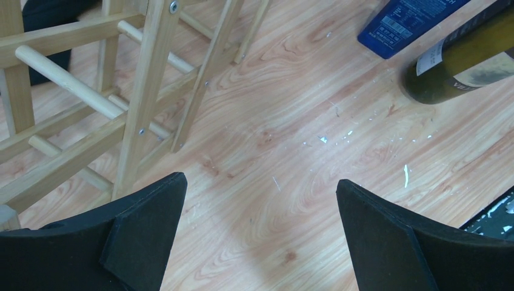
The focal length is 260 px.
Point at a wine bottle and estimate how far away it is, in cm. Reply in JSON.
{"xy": [468, 60], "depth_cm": 27.7}
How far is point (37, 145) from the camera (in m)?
0.264
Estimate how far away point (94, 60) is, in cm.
36.3
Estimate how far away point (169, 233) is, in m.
0.125
